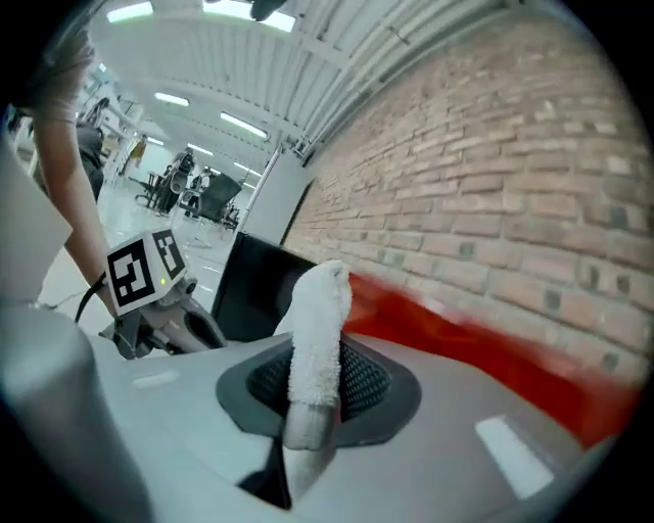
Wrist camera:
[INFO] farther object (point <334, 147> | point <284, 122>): point <284, 122>
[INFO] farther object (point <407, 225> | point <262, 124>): point <262, 124>
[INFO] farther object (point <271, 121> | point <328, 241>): point <271, 121>
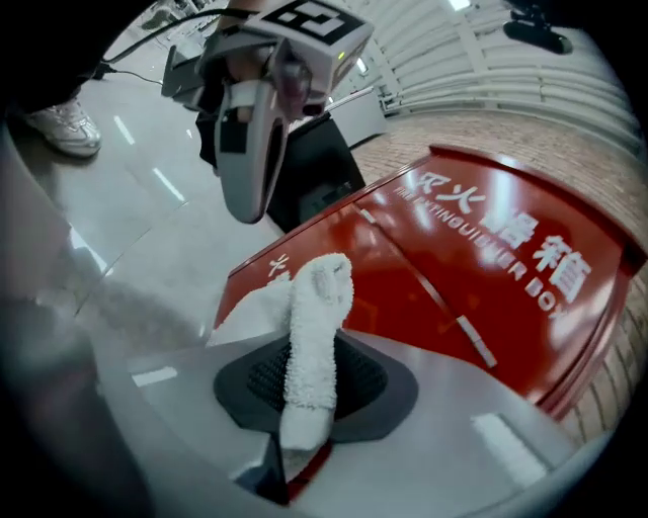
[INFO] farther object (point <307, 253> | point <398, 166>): point <398, 166>
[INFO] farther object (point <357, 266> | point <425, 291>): point <357, 266>
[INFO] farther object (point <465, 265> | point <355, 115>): point <355, 115>
